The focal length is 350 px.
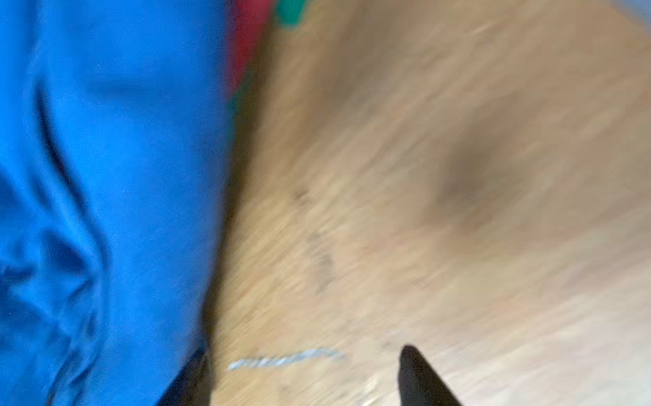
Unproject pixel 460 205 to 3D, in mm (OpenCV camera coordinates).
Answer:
(45, 0, 125)

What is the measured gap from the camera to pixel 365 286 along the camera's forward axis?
143mm

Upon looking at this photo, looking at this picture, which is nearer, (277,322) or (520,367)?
(520,367)

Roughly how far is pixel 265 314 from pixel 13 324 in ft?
0.407

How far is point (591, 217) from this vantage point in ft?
0.366

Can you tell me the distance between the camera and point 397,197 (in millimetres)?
133

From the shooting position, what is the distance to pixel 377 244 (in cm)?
13.9

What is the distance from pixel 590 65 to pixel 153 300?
5.89 inches

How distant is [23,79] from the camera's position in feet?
0.363

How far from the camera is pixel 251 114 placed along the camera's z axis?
0.154 m

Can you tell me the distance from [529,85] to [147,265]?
13.2 cm

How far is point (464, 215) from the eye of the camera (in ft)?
0.411

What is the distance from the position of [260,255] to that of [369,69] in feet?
0.292

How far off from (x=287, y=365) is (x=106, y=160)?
11.1cm

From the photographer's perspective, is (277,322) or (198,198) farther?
(277,322)

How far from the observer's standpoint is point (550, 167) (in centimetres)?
11.4

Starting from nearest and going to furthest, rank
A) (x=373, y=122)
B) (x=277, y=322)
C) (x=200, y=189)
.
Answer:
(x=200, y=189) → (x=373, y=122) → (x=277, y=322)

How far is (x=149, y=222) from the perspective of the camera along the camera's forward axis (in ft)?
0.358

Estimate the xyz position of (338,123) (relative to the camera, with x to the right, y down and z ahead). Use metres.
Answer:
(0.005, -0.030, 0.139)

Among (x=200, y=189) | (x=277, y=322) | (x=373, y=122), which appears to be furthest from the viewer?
(x=277, y=322)

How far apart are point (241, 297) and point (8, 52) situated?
0.130 meters

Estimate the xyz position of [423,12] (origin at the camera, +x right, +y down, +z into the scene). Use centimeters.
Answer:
(3.4, -6.3, 12.1)

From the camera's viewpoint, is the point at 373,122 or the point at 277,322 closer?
the point at 373,122
